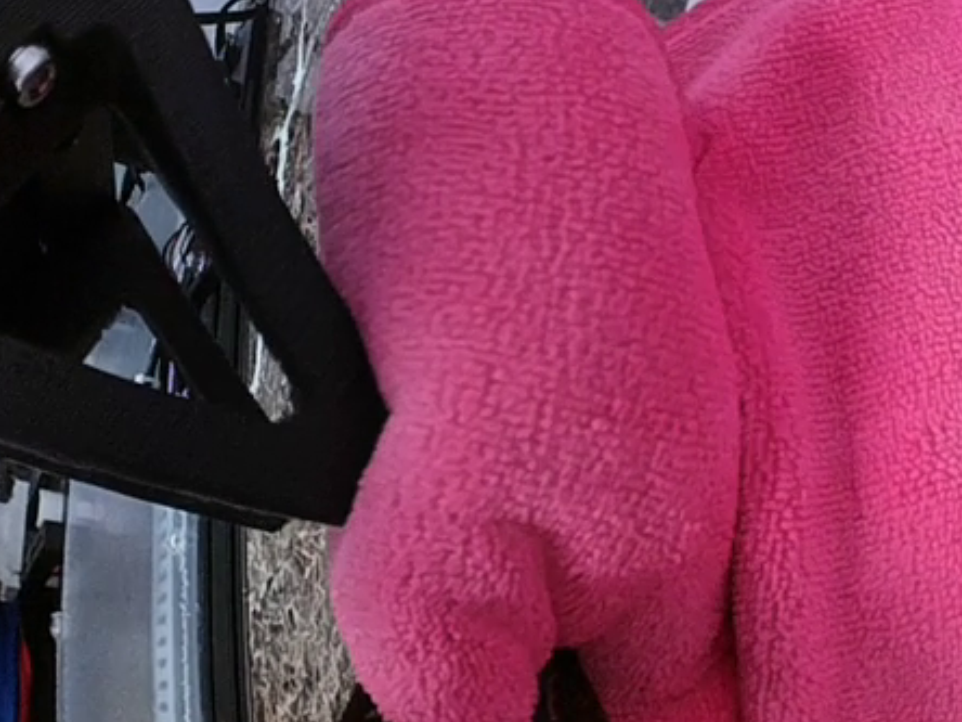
Still short of the pink towel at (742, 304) after the jaws advance 3 inches straight ahead? -> No
